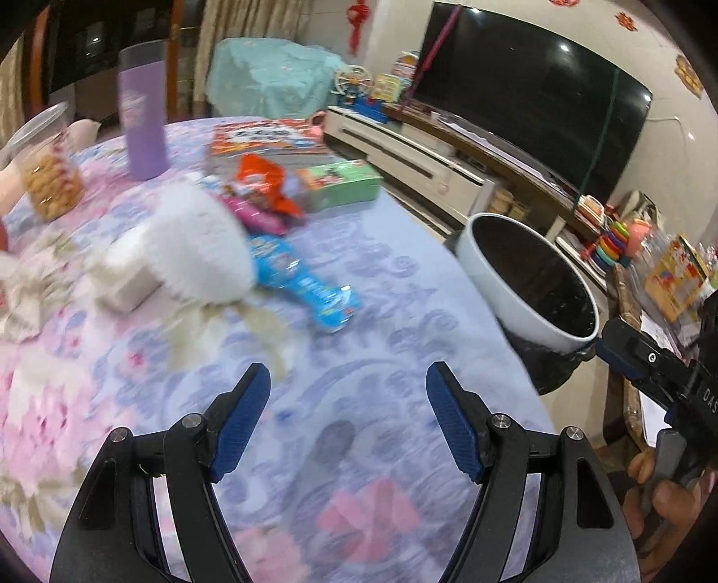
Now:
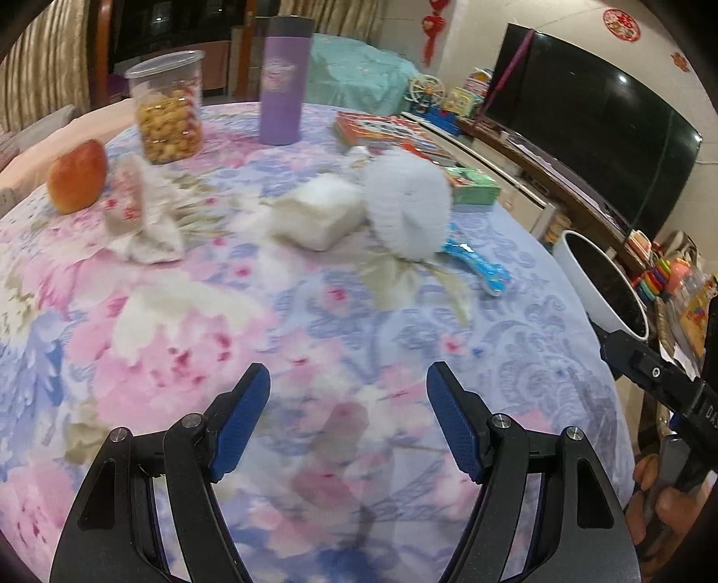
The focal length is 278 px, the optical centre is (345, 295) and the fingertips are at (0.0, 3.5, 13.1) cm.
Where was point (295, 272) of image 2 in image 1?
[107, 339]
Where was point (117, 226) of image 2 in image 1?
out of view
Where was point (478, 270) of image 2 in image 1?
[309, 301]
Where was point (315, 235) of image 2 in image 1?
[115, 299]
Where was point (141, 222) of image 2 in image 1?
[8, 307]
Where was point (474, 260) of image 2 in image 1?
[304, 289]
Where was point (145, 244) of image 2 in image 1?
[16, 324]
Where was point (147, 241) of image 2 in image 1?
[17, 321]
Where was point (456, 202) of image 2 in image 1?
[321, 208]
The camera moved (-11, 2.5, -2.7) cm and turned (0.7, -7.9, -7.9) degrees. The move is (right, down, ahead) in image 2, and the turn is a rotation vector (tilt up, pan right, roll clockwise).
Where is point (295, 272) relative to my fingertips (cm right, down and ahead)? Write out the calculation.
Match in image 1: (107, 339)
Lens distortion: too large to triangulate
Depth ≈ 18.3 cm
Right of the camera = (x − centre x) × depth / focal length = (295 − 345) × 18.3 / 278 = -3.3 cm
Down from the camera = (y − centre y) × depth / focal length = (272 − 295) × 18.3 / 278 = -1.5 cm
Offset = (right, down, depth) − fingertips = (-3.3, -1.5, 18.3) − (0.0, 3.5, 13.1) = (-3.3, -5.0, 5.2) cm
Is that point where the fingertips would close? no
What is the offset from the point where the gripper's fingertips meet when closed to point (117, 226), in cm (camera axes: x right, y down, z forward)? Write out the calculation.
Match in image 1: out of view, so can't triangulate
Depth ≈ 14.2 cm
Right of the camera ≈ -16.1 cm
Down from the camera ≈ -4.9 cm
Offset = (right, down, depth) − fingertips = (-16.1, -4.9, 14.2) − (0.0, 3.5, 13.1) = (-16.1, -8.4, 1.1) cm
Is that point where the fingertips would close? no
